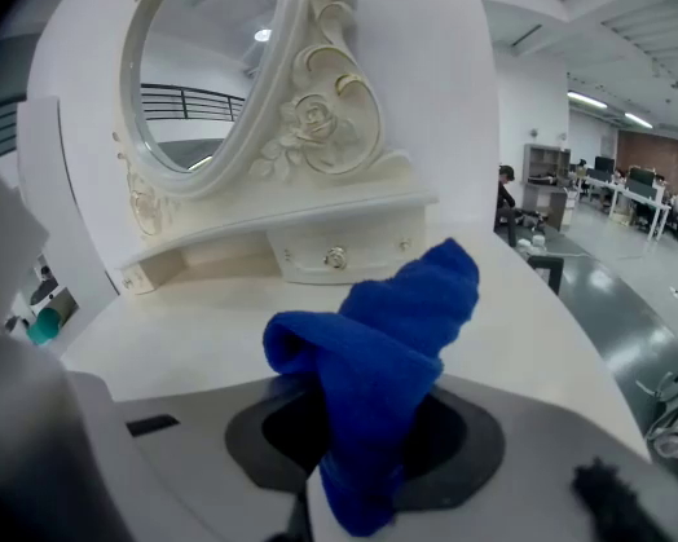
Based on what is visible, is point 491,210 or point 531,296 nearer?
point 531,296

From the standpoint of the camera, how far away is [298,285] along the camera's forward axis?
0.24 m

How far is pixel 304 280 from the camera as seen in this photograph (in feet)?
0.76

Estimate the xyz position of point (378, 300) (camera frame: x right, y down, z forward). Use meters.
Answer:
(0.015, 0.012, 0.074)

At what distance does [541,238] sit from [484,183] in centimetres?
47.7

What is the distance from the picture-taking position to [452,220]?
0.29m

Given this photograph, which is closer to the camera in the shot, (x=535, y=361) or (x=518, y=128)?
(x=535, y=361)

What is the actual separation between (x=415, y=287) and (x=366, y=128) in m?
0.24

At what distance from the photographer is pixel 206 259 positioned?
431 millimetres

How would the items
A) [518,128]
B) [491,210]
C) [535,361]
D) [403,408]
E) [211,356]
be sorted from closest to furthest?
[403,408] < [535,361] < [211,356] < [491,210] < [518,128]

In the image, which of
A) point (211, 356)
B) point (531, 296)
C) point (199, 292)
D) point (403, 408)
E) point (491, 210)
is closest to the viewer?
point (403, 408)

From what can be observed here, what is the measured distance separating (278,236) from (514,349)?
240 mm

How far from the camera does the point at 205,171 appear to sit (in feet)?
0.98

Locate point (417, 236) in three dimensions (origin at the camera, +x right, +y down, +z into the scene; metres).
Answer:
(0.075, -0.034, 0.176)

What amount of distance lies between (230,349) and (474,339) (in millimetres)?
216

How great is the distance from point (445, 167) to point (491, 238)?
0.428ft

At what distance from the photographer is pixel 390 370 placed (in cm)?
6.2

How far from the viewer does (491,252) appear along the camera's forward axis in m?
0.20

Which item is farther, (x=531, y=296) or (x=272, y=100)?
(x=272, y=100)

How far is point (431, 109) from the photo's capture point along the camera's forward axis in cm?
20.6

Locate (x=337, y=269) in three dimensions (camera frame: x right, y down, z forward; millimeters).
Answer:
(-2, -1, 204)

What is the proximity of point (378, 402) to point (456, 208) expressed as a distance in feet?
1.06

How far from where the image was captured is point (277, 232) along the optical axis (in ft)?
0.69
